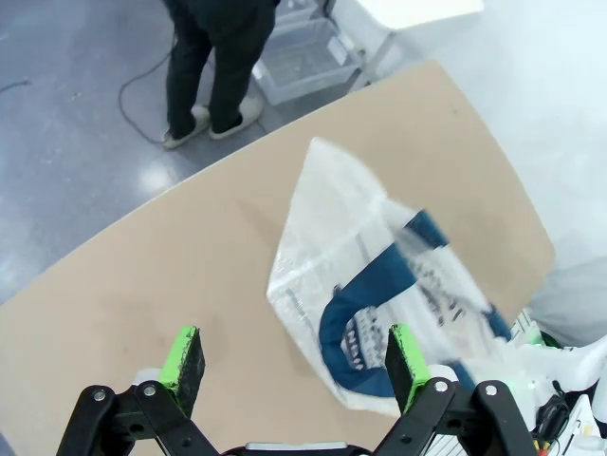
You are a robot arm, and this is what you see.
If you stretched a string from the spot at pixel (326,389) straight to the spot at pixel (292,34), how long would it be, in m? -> The actual distance between the spot at pixel (326,389) and the spot at pixel (292,34) is close to 1.859 metres.
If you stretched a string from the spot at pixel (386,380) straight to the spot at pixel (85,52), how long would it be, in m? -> The actual distance between the spot at pixel (386,380) and the spot at pixel (85,52) is close to 2.115 metres.
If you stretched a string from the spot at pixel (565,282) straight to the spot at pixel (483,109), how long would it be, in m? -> The actual distance between the spot at pixel (565,282) and the spot at pixel (483,109) is close to 0.913 metres.
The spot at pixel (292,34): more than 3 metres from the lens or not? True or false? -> false
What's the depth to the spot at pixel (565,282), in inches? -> The range from the camera to the spot at pixel (565,282) is 51.5 inches.
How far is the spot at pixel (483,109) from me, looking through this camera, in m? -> From where the picture was taken, the spot at pixel (483,109) is about 1.304 metres away.
